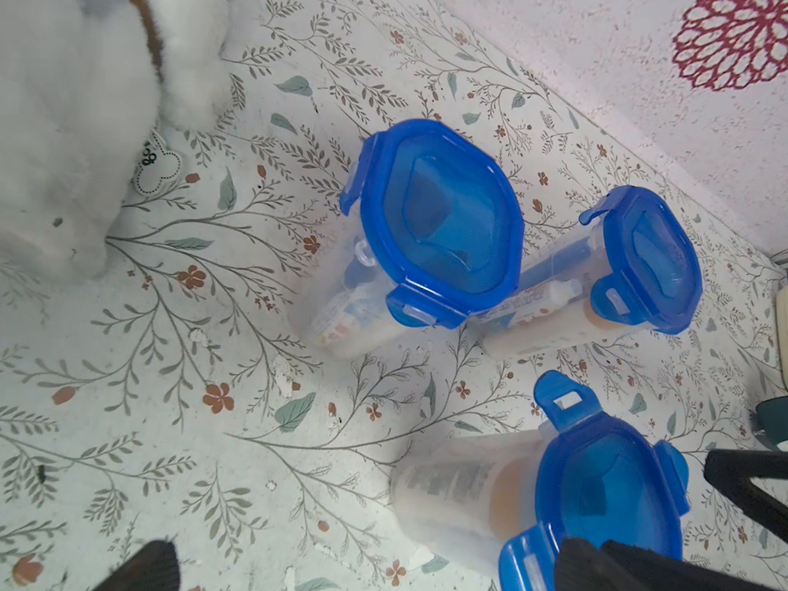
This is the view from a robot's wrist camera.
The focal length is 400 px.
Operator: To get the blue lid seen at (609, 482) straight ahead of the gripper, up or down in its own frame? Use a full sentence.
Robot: In the gripper's frame, pointing straight at the blue lid seen at (609, 482) requires the gripper to move down.
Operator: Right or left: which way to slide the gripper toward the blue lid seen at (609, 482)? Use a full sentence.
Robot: The lateral correction needed for the blue lid seen at (609, 482) is to the right.
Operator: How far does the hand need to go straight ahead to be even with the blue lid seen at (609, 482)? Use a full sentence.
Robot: The approach depth from the fingertips to the blue lid seen at (609, 482) is about 2.4 in.
